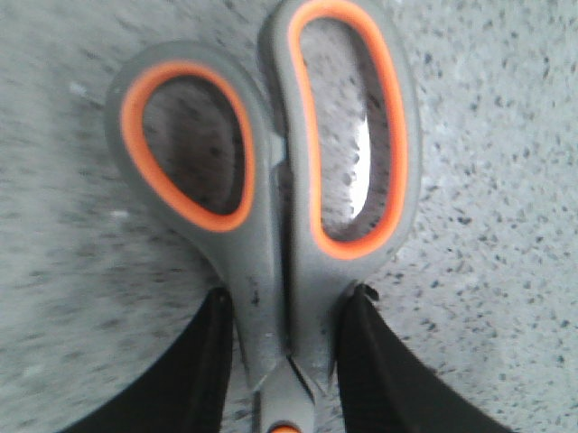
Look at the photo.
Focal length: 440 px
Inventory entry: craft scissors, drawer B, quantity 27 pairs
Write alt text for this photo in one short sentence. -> A pair of grey and orange scissors seen over a speckled surface, with dark gripper fingers at the bottom edge.
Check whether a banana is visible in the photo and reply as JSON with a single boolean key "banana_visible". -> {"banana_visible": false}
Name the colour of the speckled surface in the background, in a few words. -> Speckled grey
The scissors near <271, 188> nearer to the lens than the spot at <493, 240>? (Y/N) -> Y
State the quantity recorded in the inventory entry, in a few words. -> 27 pairs
The spot at <349, 177> or the spot at <128, 104>: which one is nearer the camera? Reply in plain English. -> Of the spot at <349, 177> and the spot at <128, 104>, the camera is closer to the spot at <128, 104>.
